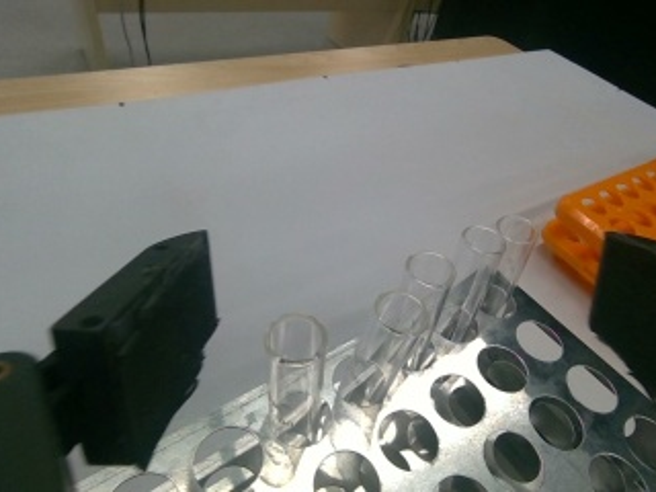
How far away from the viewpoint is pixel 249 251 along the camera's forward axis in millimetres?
281

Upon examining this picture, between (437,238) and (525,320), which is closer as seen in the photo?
(525,320)

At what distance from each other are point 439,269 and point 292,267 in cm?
15.5

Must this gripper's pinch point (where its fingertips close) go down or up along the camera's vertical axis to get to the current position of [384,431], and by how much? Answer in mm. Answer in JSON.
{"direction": "down", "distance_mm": 54}

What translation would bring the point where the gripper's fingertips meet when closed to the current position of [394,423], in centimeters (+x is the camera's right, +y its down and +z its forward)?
(0.3, 5.3, 2.5)

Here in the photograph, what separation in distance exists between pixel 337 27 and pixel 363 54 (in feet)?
6.038

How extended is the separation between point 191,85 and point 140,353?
0.441 metres

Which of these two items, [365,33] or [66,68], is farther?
[365,33]

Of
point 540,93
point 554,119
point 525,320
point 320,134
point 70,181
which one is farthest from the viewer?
point 540,93

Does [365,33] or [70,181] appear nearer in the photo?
[70,181]

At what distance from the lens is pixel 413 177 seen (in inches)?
14.32

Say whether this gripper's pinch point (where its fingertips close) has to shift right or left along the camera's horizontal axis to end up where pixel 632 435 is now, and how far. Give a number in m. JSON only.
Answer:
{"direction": "right", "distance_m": 0.086}

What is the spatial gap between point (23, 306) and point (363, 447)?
196mm

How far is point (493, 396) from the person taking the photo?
0.480 feet

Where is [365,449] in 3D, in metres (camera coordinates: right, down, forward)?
(0.011, 0.059, 0.129)

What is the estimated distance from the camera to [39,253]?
10.19 inches

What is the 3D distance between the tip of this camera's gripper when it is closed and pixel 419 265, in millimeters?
24

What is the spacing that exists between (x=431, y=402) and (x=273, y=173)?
0.238 m

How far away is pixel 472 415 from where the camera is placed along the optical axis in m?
0.140

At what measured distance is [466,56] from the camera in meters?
0.635

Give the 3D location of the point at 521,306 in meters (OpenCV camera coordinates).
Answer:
(0.080, 0.025, 0.179)

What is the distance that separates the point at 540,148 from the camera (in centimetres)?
42.7

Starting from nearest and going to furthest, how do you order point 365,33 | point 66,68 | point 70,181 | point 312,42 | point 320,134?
point 70,181, point 320,134, point 66,68, point 365,33, point 312,42

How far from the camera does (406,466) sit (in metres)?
0.127

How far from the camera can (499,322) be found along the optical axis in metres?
0.170

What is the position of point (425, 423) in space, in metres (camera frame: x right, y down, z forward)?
(0.031, 0.055, 0.137)

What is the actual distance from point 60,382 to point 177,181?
271mm
